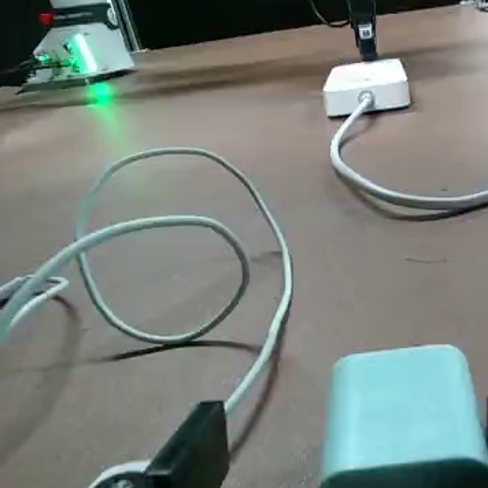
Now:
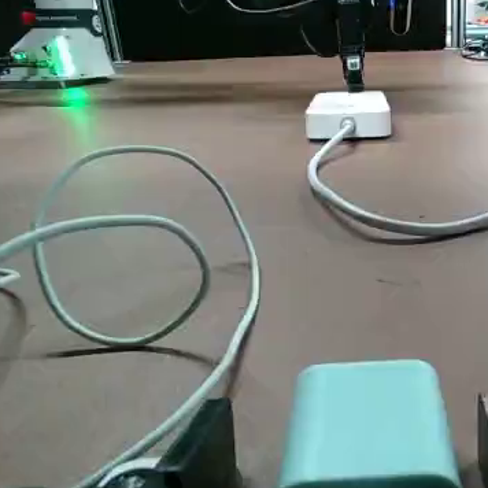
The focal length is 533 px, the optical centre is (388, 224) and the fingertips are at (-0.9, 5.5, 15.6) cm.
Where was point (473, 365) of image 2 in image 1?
out of view
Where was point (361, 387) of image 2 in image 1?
[392, 376]
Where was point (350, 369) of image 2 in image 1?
[380, 358]
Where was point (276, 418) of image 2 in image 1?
[317, 406]
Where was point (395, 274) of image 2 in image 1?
[422, 252]
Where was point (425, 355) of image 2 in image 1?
[455, 336]
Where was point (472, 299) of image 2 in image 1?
out of view
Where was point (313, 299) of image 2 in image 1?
[344, 284]
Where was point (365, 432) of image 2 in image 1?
[397, 420]
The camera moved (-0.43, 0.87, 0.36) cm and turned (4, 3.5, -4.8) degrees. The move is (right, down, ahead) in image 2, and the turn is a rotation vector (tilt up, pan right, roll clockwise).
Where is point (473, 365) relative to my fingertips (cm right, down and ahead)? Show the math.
Same point in image 1: out of view, so can't triangulate
Estimated depth ≈ 18.9 cm
Right of the camera = (x − centre x) × depth / focal length = (473 − 388) × 18.9 / 533 = 3.0 cm
Down from the camera = (y − centre y) × depth / focal length = (365 − 224) × 18.9 / 533 = 5.0 cm
Offset = (right, down, depth) − fingertips = (3.0, 5.0, 18.9) − (-0.9, 5.5, 15.6) = (3.9, -0.5, 3.3) cm
Would closing now pinch that exact spot? no
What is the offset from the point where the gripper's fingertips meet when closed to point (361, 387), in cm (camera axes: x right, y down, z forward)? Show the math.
Same point in image 1: (392, 376)
Lens distortion: small
Without the rotation = (392, 376) rotated by (-4, -3.5, 4.8) degrees = (345, 416)
Parallax in y = 416 − 387 = 29 px
Pixels from centre = 416 − 224 = 192 px
Depth = (focal length × move down − pixels from centre × move ahead) / parallax = (533 × 0.87 − 192 × 0.36) / 29 = (463.71 − 69.12) / 29 = 394.59 / 29 = 13.6 cm
Right of the camera = (x − centre x) × depth / focal length = (361 − 388) × 13.6 / 533 = -0.7 cm
Down from the camera = (y − centre y) × depth / focal length = (387 − 224) × 13.6 / 533 = 4.2 cm
Offset = (right, down, depth) − fingertips = (-0.7, 4.2, 13.6) − (-0.9, 5.5, 15.6) = (0.2, -1.3, -2.0) cm
Would closing now pinch that exact spot? maybe
